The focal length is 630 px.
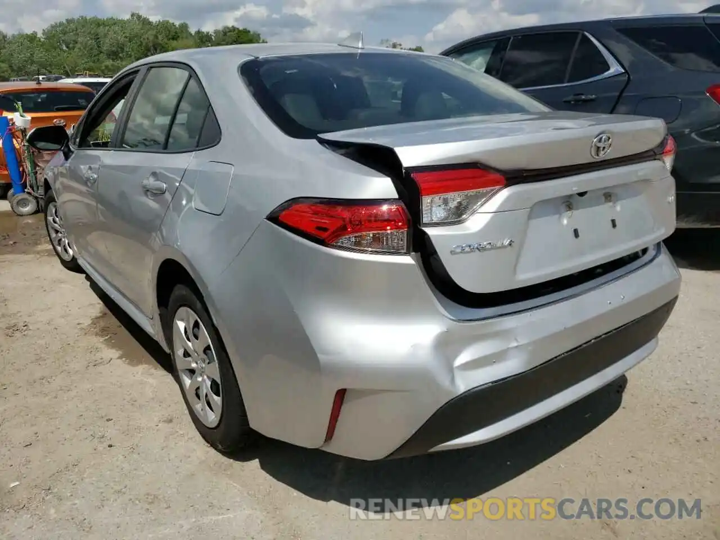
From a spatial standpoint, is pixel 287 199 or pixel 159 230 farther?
pixel 159 230

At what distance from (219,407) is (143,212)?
0.94 m

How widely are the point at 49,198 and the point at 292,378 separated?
3.99m

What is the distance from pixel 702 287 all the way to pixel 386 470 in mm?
2952

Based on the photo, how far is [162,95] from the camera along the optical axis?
9.84 feet

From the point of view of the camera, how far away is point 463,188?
5.84 feet

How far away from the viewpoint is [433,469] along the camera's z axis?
2.48 m

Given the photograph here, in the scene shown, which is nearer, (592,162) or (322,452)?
(592,162)

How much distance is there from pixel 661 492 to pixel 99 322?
3381 mm

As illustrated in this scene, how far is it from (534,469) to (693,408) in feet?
3.03

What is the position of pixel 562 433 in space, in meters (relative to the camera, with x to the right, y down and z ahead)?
(0.85, 0.69, 2.67)

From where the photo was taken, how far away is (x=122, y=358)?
11.8 ft

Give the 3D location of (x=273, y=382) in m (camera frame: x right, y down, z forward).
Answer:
(-0.28, 0.36, 2.04)

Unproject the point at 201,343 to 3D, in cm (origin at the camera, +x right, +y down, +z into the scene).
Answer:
(-62, 29, 247)

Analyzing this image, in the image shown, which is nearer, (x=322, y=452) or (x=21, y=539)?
(x=21, y=539)

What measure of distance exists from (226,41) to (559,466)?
277 feet

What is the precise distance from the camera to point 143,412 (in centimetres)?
298

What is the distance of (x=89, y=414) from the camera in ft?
9.77

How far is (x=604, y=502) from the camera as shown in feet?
7.43

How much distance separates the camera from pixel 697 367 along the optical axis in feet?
10.5

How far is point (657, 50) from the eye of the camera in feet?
15.4
